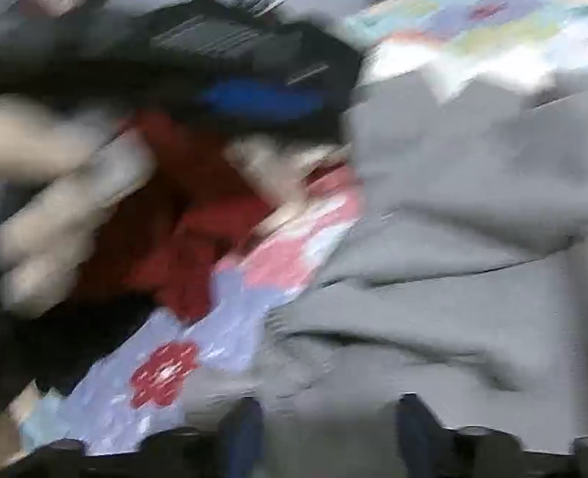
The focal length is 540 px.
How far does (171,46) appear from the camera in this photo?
189 mm

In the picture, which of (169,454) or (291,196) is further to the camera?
(291,196)

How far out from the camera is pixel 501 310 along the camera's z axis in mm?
208

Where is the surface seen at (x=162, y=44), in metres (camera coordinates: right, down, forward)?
(-0.048, -0.072, 0.187)

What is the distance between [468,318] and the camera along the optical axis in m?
0.208

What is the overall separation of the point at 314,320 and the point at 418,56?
11.19 inches

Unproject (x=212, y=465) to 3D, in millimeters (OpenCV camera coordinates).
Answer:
(-15, 40, 90)

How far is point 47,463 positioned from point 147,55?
15.1 cm

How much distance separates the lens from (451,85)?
37.7 cm

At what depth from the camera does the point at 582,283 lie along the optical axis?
0.201 m

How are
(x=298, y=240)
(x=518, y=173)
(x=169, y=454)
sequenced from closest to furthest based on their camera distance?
(x=169, y=454) → (x=518, y=173) → (x=298, y=240)

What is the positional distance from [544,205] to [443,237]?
0.051 metres

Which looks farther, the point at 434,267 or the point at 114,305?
the point at 114,305

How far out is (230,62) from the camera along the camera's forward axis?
0.660ft

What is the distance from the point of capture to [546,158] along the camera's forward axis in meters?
0.270

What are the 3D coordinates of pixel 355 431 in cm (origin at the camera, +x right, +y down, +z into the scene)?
(2.0, 6.3, 17.0)

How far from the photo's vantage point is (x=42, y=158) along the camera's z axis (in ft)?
0.658

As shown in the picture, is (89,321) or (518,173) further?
(89,321)

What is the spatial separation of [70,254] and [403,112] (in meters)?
0.233

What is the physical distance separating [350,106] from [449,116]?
0.067 m

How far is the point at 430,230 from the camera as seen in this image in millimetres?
259

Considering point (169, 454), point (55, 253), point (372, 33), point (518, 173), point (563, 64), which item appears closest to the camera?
point (169, 454)

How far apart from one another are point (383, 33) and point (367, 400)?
1.902 feet
